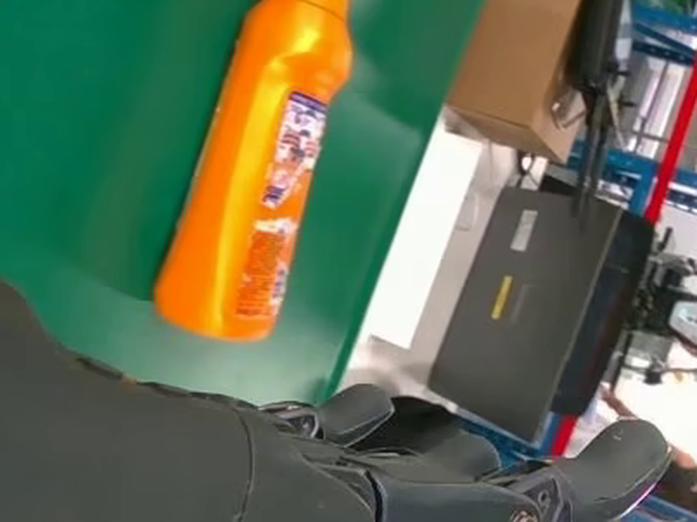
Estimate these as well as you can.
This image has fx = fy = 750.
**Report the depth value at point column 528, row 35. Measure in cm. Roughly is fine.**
81

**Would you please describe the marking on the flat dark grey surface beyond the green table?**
Yellow and pale rectangular labels

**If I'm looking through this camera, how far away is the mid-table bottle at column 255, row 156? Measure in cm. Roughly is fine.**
50

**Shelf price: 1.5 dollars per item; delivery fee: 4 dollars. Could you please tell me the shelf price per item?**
The shelf price is 1.5 dollars per item.

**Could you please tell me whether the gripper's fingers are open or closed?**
Open

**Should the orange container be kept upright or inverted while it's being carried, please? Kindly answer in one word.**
Upright

